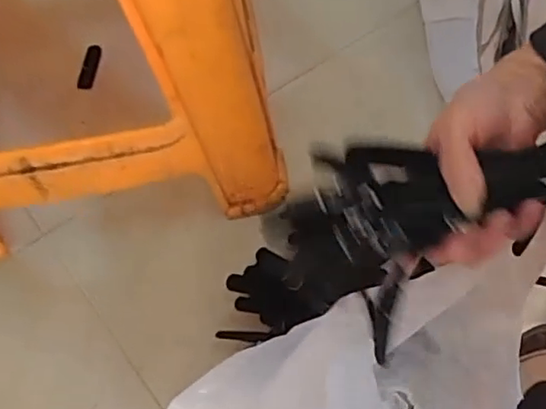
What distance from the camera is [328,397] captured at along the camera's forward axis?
373 mm

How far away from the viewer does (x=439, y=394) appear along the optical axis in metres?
0.481

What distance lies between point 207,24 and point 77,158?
177 millimetres

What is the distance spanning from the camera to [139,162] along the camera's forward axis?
56.8 centimetres

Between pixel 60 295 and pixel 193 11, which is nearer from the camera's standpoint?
pixel 193 11

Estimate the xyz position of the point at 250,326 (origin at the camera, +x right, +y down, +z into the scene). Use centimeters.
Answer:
(-2.2, 12.3, 60.3)

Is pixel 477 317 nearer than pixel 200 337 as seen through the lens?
Yes

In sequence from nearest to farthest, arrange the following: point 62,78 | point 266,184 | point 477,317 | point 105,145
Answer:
point 477,317, point 105,145, point 266,184, point 62,78

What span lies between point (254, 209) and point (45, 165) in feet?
0.724

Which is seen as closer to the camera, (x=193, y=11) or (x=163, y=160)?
(x=193, y=11)

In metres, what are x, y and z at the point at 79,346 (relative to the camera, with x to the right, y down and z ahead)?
(-0.198, 0.148, 0.635)

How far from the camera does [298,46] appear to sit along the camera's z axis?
0.799 metres

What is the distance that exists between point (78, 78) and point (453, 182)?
0.561m

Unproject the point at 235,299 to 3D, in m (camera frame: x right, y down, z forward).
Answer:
(-0.037, 0.097, 0.612)

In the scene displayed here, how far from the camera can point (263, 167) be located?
2.116 ft

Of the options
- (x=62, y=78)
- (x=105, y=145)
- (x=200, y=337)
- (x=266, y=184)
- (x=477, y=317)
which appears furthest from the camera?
(x=62, y=78)

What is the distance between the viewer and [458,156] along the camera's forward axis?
1.171 ft

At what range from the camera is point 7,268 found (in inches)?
26.55

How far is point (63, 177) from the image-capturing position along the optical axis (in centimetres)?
56.8

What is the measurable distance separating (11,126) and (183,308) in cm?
32.7

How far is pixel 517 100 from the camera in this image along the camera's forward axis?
383 mm

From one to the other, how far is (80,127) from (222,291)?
28.2cm

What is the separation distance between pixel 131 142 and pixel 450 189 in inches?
12.01
